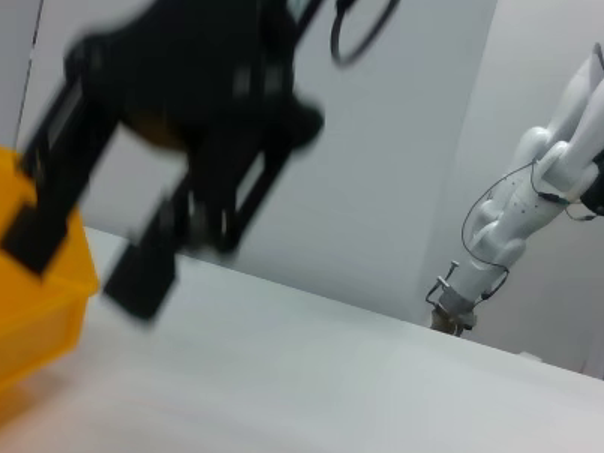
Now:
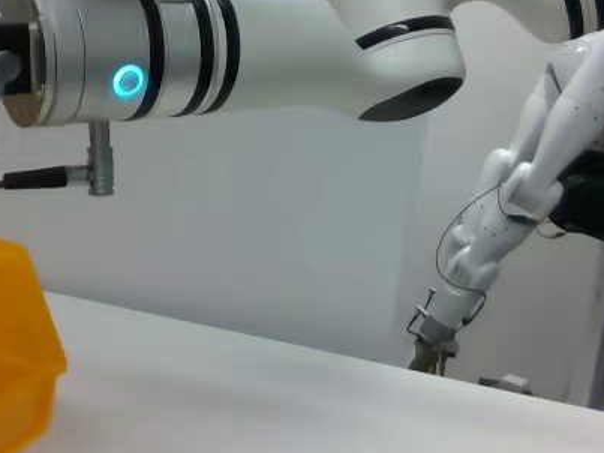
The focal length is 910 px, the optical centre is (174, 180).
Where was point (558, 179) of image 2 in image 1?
[594, 160]
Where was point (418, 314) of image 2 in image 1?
[439, 284]
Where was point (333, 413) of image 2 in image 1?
[352, 361]
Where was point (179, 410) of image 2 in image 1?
[201, 344]
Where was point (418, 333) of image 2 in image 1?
[437, 303]
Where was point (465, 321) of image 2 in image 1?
[485, 296]
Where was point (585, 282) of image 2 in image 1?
out of view
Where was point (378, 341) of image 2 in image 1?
[401, 299]
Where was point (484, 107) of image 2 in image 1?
[526, 83]
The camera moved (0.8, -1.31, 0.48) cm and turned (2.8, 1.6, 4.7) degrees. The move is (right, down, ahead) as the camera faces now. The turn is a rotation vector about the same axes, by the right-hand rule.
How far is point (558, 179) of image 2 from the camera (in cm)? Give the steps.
In image 1: (594, 160)
Lens distortion: small
Corrected for the turn = (594, 160) rotated by (-2.8, -1.6, -4.7) degrees = (562, 172)
Parallax in y = 172 − 179 = -7 px, too small to triangulate
Depth ≈ 184.6 cm
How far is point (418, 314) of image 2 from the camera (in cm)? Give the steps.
In image 1: (439, 284)
Lens distortion: small
Corrected for the turn = (439, 284) rotated by (-2.8, -1.6, -4.7) degrees = (423, 307)
Parallax in y = 307 − 314 = -7 px, too small to triangulate
Depth ≈ 206.4 cm
